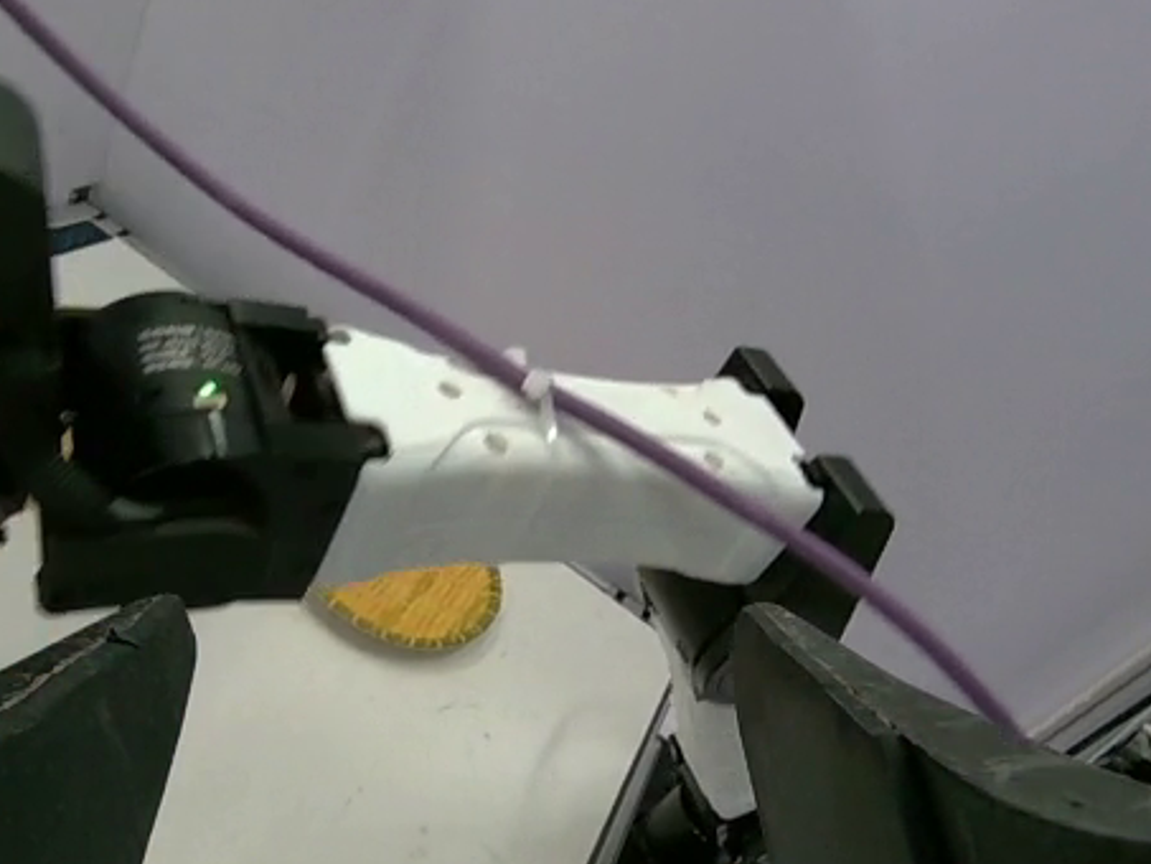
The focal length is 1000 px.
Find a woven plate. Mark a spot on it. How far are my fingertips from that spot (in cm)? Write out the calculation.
Where the fingertips would meet: at (455, 622), depth ≈ 14.9 cm
Woven plate: at (415, 603), depth ≈ 77.3 cm
Ahead = object depth - fingertip depth = 77.3 - 14.9 = 62.4 cm
Right of the fingertips ≈ -5.3 cm
Down from the fingertips ≈ 5.5 cm
Distance = sqrt(ahead^2 + right^2 + down^2) = sqrt(62.4^2 + (-5.3)^2 + 5.5^2) = 62.9 cm
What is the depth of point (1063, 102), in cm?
66.2
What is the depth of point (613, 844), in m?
0.708
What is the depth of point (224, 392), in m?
0.251
